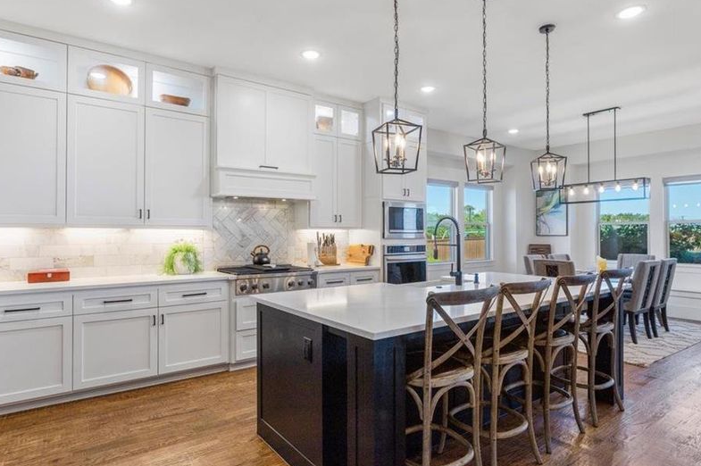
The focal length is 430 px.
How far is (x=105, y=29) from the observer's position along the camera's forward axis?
3.36 meters

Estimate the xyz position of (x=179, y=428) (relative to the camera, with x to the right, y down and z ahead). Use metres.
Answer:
(-1.15, 1.32, 2.87)

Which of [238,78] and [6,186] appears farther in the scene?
[238,78]

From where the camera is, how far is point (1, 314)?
298cm

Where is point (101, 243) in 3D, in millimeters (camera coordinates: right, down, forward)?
(-2292, 94, 3883)

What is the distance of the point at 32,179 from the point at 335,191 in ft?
9.60

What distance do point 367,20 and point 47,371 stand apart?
141 inches

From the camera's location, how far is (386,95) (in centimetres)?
508

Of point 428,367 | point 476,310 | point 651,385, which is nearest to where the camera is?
point 428,367

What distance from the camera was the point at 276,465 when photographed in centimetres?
241

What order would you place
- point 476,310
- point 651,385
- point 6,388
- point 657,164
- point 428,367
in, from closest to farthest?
point 428,367 → point 476,310 → point 6,388 → point 651,385 → point 657,164

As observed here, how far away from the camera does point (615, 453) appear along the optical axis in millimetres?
2579

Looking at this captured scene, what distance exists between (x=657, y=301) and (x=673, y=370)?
1.61 m

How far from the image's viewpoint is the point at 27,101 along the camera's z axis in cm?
330

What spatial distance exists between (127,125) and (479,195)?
18.9 feet

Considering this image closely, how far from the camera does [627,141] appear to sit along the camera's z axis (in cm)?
705

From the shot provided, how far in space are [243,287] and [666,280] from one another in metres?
5.14

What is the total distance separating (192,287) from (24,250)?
1.40 meters

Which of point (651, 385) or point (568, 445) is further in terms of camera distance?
point (651, 385)

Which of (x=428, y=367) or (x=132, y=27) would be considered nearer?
(x=428, y=367)

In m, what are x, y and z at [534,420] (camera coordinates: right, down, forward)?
(1.28, 1.31, 3.03)

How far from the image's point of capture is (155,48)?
3.72m

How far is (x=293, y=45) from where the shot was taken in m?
3.71
